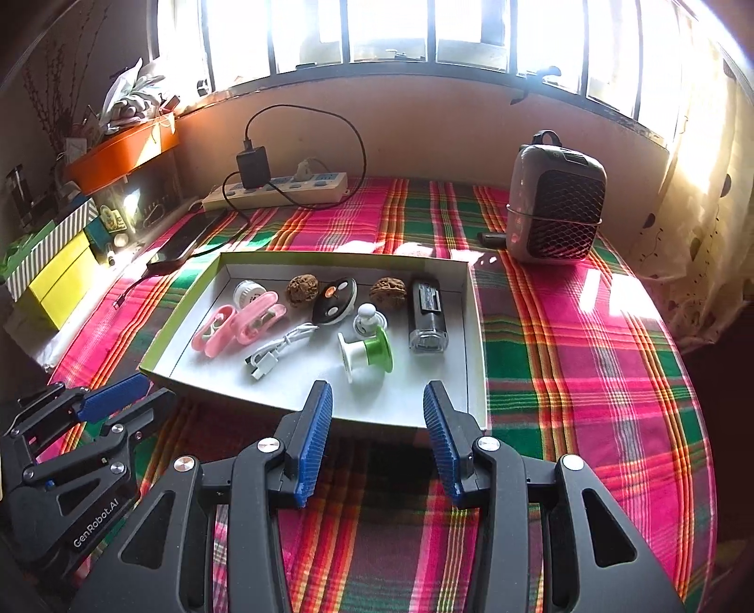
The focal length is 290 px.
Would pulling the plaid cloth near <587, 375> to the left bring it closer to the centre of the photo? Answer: yes
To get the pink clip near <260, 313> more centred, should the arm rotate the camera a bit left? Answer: yes
